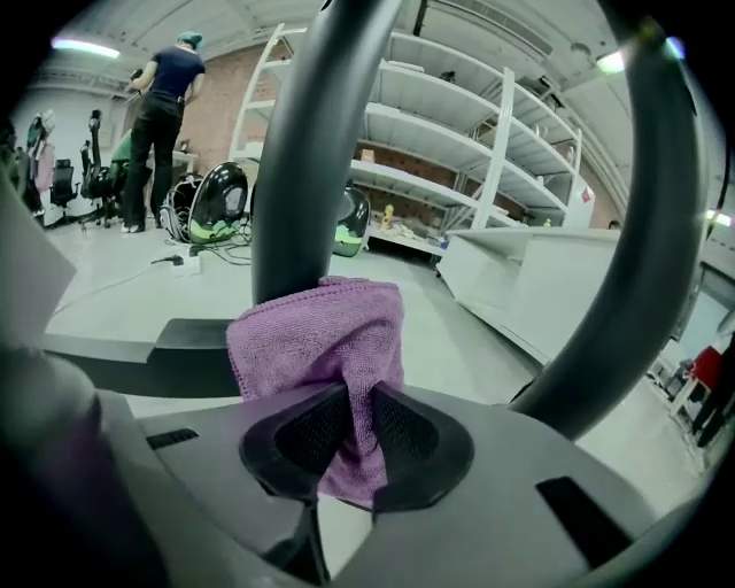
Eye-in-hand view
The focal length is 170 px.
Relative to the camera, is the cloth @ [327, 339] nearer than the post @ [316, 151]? No
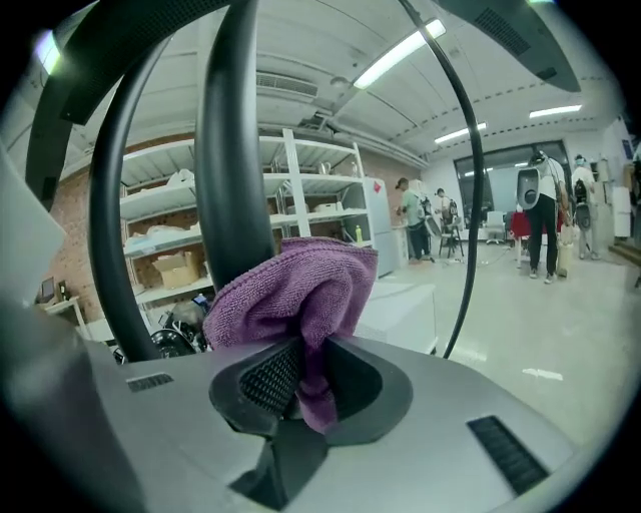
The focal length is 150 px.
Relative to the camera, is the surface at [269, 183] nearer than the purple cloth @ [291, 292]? No
